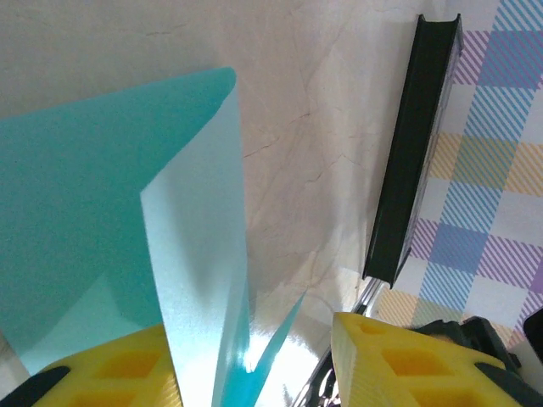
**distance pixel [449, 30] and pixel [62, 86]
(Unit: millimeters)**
440 millimeters

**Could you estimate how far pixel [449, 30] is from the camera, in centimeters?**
38.5 centimeters

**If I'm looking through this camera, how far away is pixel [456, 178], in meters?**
0.629 meters

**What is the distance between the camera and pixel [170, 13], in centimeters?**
10.0 centimeters

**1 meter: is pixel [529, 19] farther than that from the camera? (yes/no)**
no

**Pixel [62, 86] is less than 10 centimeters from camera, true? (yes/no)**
yes

